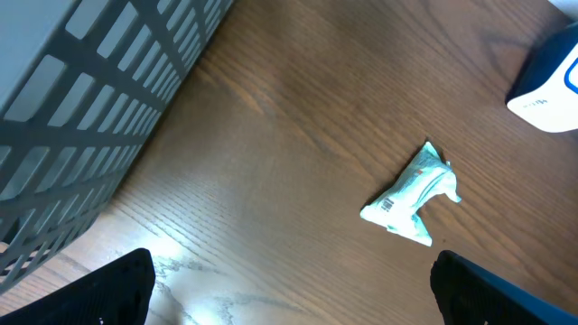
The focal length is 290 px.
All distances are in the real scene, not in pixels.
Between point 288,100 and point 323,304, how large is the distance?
0.256 metres

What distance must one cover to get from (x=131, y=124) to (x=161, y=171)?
0.389 feet

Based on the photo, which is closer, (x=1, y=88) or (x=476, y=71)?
(x=1, y=88)

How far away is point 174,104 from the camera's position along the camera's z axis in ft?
1.093

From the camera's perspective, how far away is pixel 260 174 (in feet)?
1.147

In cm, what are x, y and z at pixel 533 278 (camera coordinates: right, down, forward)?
(34.4, 16.4, 41.3)

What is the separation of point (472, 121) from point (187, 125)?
14.56 inches

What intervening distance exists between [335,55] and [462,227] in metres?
0.285

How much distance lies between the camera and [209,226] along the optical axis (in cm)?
34.1

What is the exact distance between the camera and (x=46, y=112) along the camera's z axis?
118mm

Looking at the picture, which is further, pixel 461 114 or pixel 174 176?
pixel 461 114

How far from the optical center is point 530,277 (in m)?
0.412

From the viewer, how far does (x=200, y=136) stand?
13.30 inches

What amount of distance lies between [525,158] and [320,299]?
1.132 ft

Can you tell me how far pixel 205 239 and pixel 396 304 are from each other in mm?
258

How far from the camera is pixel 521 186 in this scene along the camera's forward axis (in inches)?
16.07

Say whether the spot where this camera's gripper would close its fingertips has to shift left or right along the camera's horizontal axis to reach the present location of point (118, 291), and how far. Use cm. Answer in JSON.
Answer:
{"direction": "left", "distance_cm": 4.6}

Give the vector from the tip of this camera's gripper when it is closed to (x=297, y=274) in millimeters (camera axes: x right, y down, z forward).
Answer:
(9, 103, 263)

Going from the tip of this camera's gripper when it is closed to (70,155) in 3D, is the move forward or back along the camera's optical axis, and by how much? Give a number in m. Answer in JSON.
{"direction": "forward", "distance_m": 0.065}

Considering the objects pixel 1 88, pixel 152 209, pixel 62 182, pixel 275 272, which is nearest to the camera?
pixel 1 88

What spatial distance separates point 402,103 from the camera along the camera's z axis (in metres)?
0.378

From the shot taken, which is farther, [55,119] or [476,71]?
[476,71]

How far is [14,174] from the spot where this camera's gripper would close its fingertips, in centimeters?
13.0

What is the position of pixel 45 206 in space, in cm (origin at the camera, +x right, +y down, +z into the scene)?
(-14.1, 2.5, 16.7)

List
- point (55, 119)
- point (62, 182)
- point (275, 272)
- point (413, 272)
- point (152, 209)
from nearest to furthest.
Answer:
point (55, 119), point (62, 182), point (152, 209), point (275, 272), point (413, 272)

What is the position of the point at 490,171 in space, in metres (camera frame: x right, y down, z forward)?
(0.274, 0.012, 0.400)

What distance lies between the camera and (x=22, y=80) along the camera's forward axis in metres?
0.094
